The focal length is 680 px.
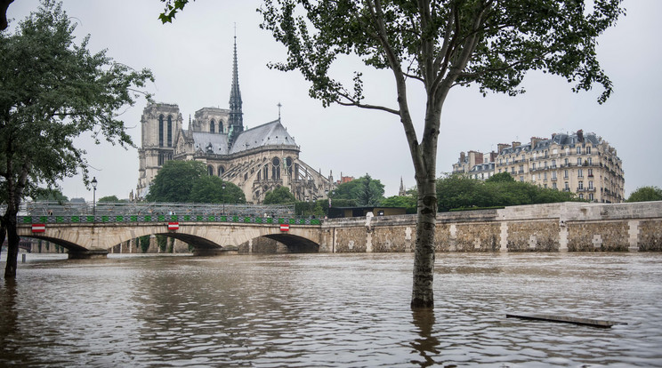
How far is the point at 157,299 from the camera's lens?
15430 mm

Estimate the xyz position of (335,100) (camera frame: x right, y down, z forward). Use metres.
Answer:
(0.09, -1.79, 14.46)

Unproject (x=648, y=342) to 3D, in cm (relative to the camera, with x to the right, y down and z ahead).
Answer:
(393, 197, 844)

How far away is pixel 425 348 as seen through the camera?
334 inches

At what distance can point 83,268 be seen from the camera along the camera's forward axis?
33812mm

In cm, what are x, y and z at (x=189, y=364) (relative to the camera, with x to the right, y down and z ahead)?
(-157, 201, 760)

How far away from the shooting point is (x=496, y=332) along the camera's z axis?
9492mm

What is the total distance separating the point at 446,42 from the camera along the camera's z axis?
41.2 ft

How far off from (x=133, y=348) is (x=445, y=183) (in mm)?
72474

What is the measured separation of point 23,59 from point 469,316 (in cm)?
1606

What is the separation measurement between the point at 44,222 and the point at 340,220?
2912 centimetres

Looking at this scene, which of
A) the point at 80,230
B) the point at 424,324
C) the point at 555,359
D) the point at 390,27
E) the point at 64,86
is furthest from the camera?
the point at 80,230

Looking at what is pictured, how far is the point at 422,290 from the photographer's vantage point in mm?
12289

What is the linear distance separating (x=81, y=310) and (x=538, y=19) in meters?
10.0

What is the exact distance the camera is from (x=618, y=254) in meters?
36.7

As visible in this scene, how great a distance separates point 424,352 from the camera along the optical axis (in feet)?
26.9

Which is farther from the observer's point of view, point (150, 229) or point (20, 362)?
point (150, 229)

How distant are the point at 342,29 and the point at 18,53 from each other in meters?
11.9

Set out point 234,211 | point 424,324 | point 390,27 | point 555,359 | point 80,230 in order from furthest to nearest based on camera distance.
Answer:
point 234,211, point 80,230, point 390,27, point 424,324, point 555,359

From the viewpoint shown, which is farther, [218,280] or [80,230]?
[80,230]

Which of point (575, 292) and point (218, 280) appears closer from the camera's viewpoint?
point (575, 292)

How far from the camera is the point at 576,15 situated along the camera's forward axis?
12141 millimetres

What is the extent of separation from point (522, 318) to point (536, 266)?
1709cm
